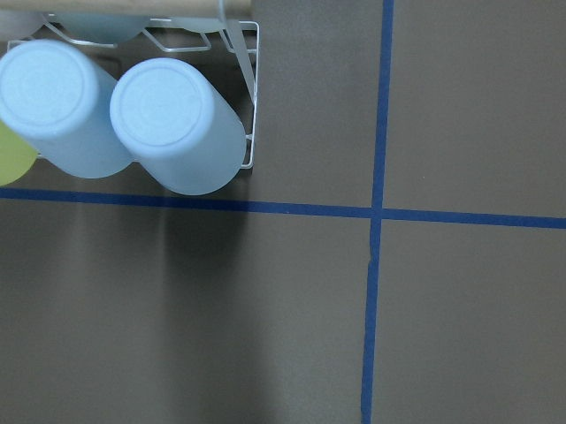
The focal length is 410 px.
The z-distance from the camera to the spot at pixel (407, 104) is 0.377 m.
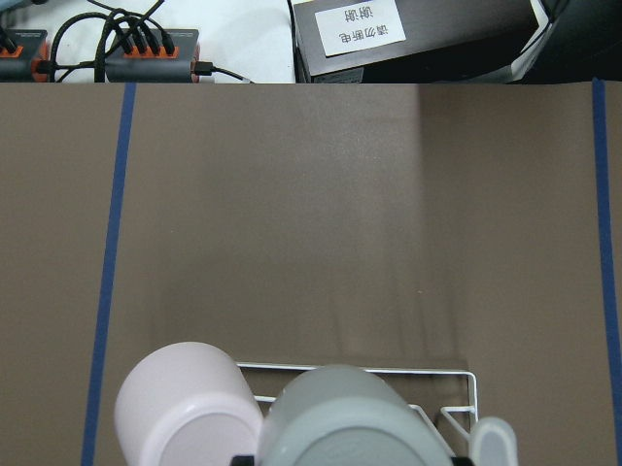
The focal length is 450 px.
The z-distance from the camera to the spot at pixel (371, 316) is 0.353 m.
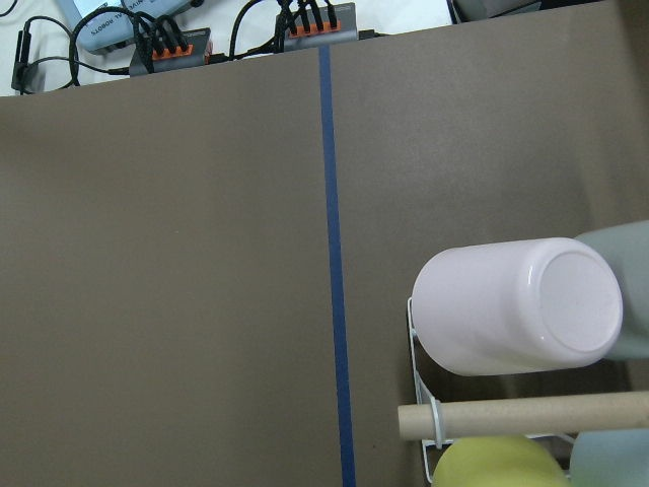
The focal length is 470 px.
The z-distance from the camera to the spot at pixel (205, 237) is 0.409 m.
